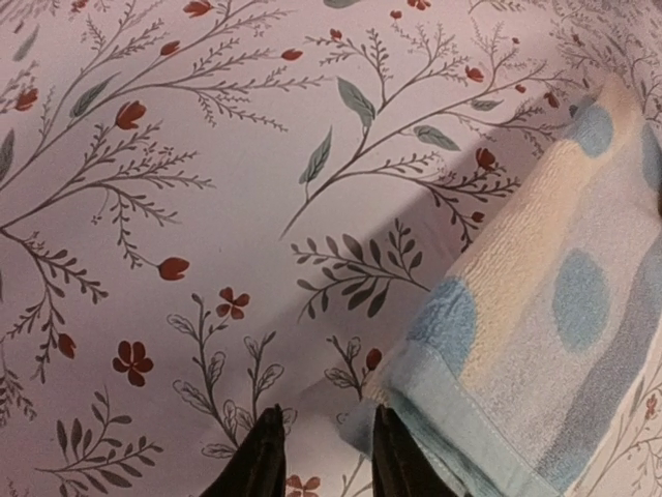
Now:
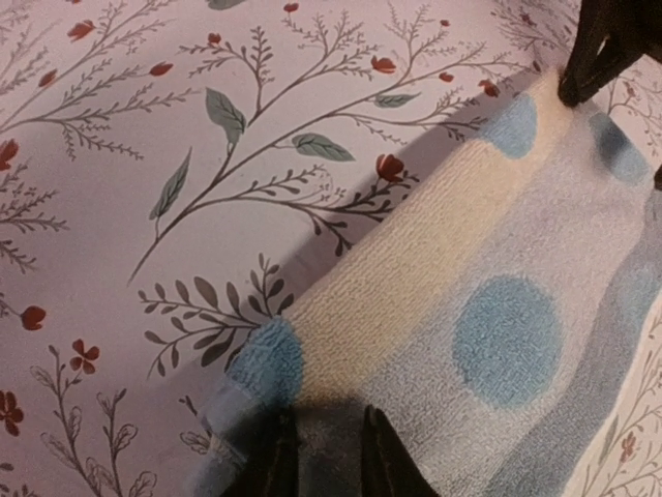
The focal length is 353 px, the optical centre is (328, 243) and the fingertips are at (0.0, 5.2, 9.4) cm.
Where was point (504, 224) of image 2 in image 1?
[579, 208]
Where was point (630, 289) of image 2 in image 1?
[654, 269]
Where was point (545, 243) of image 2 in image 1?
[599, 227]
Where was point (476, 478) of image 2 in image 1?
[557, 413]
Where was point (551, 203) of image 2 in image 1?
[604, 195]
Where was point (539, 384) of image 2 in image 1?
[593, 335]
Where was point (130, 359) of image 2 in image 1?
[281, 304]
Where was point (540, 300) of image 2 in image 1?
[595, 270]
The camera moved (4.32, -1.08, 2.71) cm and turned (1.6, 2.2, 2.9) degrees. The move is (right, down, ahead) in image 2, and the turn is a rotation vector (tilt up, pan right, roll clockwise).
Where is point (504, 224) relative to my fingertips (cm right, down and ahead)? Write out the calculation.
In image 1: (579, 208)
Lens distortion: too large to triangulate
Depth ≈ 11.5 cm
Right of the camera ≈ 6.3 cm
Down from the camera ≈ -0.7 cm
From the fingertips = (right, down, depth) − fingertips = (6.3, -0.7, 11.5) − (0.0, 5.2, 9.4) = (6.3, -5.9, 2.1) cm
Is that point where the fingertips would close? no
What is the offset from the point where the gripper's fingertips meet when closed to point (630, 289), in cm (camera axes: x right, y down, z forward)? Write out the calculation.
In image 1: (654, 269)
Lens distortion: too large to triangulate
Depth ≈ 11.8 cm
Right of the camera ≈ 13.6 cm
Down from the camera ≈ 2.1 cm
From the fingertips = (right, down, depth) − fingertips = (13.6, 2.1, 11.8) − (0.0, 5.2, 9.4) = (13.6, -3.1, 2.4) cm
Is that point where the fingertips would close? no
